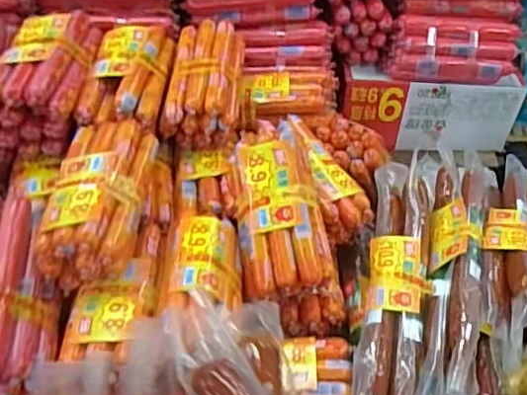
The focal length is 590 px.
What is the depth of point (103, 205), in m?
0.506
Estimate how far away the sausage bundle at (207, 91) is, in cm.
66.0
